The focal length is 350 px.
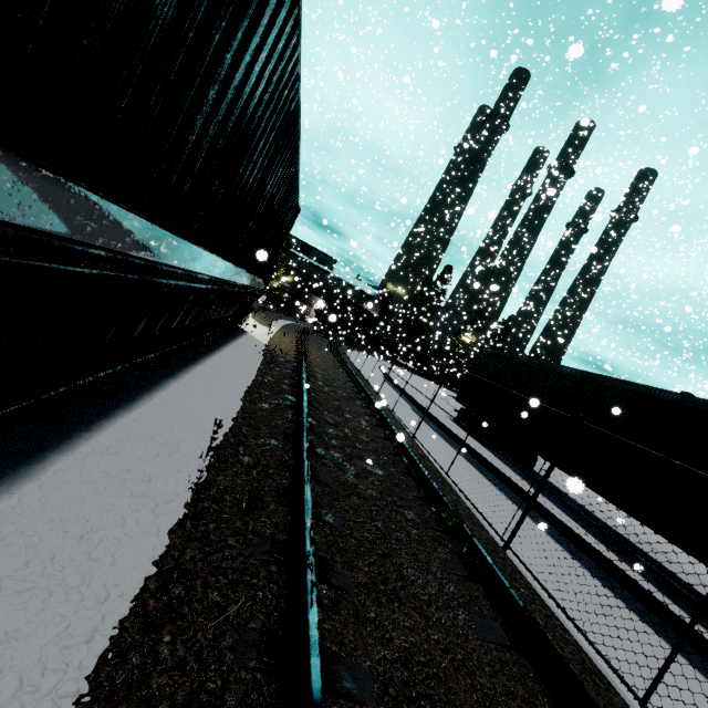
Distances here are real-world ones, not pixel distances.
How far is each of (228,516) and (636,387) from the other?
995cm

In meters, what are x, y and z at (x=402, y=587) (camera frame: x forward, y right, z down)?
(2.90, 0.39, 1.92)

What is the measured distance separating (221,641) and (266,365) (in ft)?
22.6

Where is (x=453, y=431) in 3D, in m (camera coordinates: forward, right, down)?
(13.01, 3.64, 2.87)

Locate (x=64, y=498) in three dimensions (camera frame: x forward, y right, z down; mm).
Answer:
(2088, -1706, 851)

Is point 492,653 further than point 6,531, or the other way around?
point 492,653

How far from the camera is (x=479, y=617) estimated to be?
9.92 feet

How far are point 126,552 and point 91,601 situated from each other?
0.32m

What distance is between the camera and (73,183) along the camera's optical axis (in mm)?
1604

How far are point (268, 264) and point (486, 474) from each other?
30.2 ft

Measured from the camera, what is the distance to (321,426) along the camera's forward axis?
5863mm

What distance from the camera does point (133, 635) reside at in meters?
1.67

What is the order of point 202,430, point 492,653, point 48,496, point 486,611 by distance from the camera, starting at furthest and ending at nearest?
1. point 202,430
2. point 486,611
3. point 492,653
4. point 48,496

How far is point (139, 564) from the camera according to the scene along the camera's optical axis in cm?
202

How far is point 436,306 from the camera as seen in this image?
216ft

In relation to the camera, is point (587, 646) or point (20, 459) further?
point (587, 646)

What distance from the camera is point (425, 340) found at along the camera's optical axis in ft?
220

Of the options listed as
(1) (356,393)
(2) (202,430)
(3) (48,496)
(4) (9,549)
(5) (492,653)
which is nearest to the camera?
(4) (9,549)

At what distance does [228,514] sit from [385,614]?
1360 mm

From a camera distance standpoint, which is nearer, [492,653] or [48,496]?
[48,496]

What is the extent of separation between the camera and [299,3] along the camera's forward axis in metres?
3.18

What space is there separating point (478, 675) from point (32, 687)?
251 cm

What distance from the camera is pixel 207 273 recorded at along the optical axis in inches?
150
